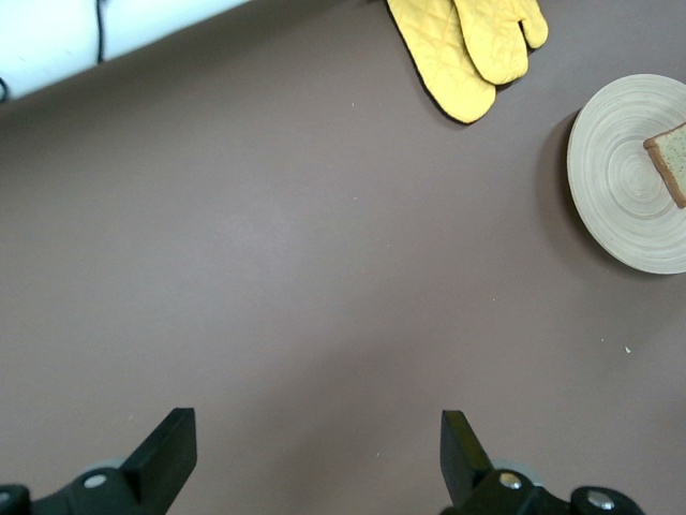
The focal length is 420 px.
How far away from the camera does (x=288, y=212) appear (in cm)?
52.3

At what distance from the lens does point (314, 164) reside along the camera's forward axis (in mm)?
535

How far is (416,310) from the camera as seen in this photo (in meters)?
0.546

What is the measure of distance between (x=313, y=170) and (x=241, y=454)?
356 mm

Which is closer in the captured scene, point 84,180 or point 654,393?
point 84,180

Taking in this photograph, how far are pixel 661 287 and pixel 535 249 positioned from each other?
223mm

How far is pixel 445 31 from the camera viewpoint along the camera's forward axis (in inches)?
22.84

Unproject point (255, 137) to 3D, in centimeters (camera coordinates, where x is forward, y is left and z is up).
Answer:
(52.3, 11.4, 15.6)

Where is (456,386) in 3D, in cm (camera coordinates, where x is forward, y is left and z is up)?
(54.8, -14.5, -16.5)

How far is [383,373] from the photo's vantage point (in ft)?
1.735

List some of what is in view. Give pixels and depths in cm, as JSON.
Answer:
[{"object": "mitts", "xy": [467, 48], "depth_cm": 57.0}, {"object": "plate", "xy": [622, 181], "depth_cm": 60.6}]

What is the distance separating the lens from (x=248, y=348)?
49.8 cm

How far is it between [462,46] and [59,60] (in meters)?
0.494

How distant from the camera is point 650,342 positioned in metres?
0.615

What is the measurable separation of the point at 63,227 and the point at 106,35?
213 mm

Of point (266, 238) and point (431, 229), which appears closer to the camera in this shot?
point (266, 238)

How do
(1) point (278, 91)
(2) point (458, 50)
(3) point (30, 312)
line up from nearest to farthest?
1. (3) point (30, 312)
2. (1) point (278, 91)
3. (2) point (458, 50)

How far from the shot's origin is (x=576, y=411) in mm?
581
